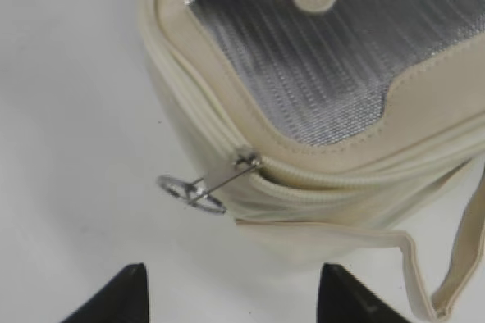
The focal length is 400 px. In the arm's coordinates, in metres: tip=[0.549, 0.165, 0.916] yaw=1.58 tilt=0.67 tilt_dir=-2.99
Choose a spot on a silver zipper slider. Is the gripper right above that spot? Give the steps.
Silver zipper slider: at (247, 163)
Where the gripper would land: (252, 303)
Error right in the image ≈ 0.004 m
Error up in the image ≈ 0.047 m
Image right, in the arm's axes = (cos(yaw), sin(yaw)) = (cos(1.58), sin(1.58)) = (-0.009, 1.000)
Image up, in the arm's axes = (-sin(yaw), cos(yaw)) = (-1.000, -0.009)
Move = error right · image right + error up · image up = 0.004 · (-0.009, 1.000) + 0.047 · (-1.000, -0.009) = (-0.047, 0.004) m
Target = tip + move = (0.549, 0.165) + (-0.047, 0.004) = (0.502, 0.169) m
Distance to move = √((-0.047)² + 0.004²) = 0.047 m
Lined up (within 0.02 m)? 0.047 ≥ 0.02, so no
